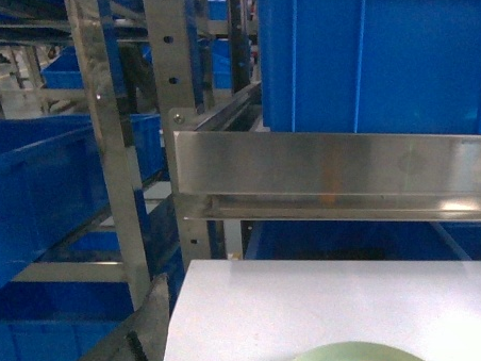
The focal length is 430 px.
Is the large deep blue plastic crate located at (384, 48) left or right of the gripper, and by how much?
Best guess: 79mm right.

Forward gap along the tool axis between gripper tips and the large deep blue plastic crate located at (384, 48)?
383mm forward.

